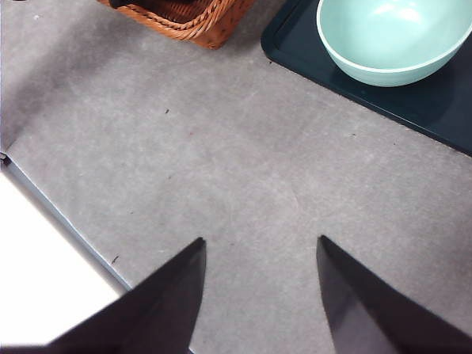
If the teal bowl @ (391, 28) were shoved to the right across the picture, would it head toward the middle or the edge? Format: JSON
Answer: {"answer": "the edge"}
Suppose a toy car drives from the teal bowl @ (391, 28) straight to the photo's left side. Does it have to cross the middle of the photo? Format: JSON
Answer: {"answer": "yes"}
